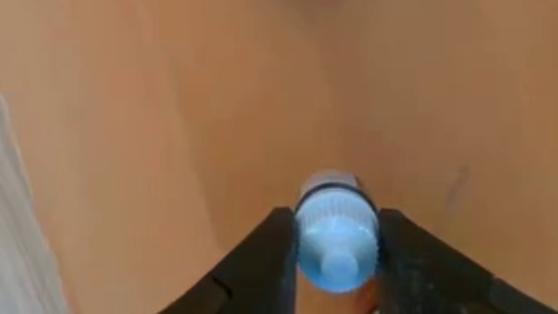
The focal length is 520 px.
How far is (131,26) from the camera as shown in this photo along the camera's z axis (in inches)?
5.97

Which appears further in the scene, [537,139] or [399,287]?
[537,139]

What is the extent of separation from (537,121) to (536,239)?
0.032 metres

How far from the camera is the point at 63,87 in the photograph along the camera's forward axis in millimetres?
155

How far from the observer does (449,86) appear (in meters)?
0.142

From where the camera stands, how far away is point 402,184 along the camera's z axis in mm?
144

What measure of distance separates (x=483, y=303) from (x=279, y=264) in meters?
0.029

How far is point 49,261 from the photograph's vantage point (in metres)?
0.158

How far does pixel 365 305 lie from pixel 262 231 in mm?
67

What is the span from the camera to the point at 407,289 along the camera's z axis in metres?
0.087

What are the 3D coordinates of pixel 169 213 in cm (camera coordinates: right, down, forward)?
(-3.2, 1.6, 15.3)

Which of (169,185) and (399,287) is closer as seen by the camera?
(399,287)

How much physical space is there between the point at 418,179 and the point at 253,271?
8.1 centimetres

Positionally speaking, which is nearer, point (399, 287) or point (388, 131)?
point (399, 287)

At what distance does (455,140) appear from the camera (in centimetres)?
14.2

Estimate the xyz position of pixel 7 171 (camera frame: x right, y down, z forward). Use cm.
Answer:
(-8.2, 0.4, 15.8)

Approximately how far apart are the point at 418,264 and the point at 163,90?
9.6 cm

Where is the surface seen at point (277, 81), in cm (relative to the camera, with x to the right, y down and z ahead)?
(0.0, -2.1, 14.7)

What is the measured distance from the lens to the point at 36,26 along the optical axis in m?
0.155

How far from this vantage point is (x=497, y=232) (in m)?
0.142

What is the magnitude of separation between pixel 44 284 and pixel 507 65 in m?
0.148
